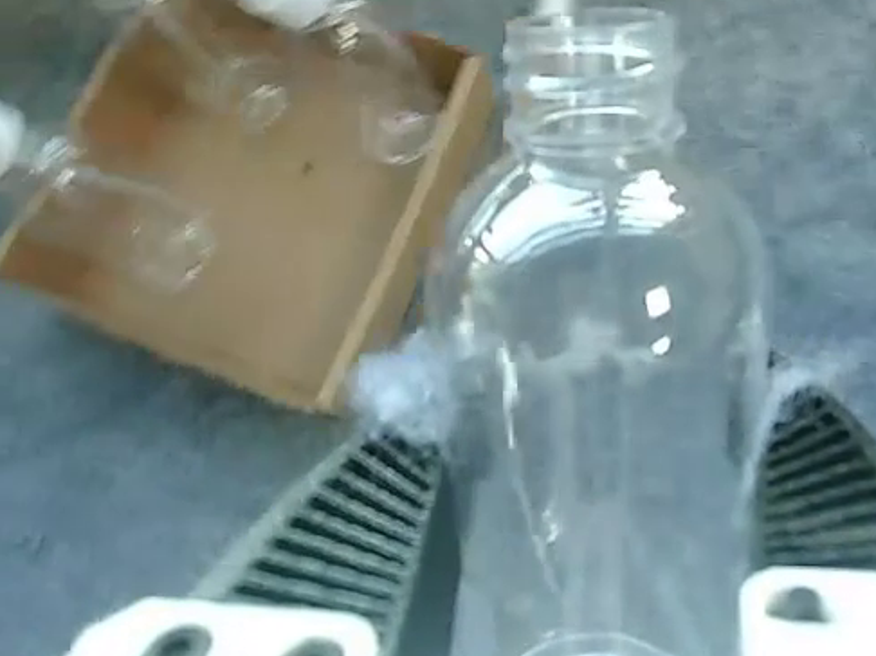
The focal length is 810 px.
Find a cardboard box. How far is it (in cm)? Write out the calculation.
Pixel: (327, 233)
Edge pixels: (82, 96), (424, 257)
Size in the image = √((424 - 82)² + (257 - 96)²) = 378 px
Physical size ≈ 16.2 cm
Depth = focal length · physical size / size in the image = 810 · 16.2 / 378 = 34.7 cm
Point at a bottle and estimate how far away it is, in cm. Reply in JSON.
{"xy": [118, 220], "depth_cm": 35.9}
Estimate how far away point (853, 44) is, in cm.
34.6
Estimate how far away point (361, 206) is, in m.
0.35
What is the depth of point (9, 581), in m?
0.33
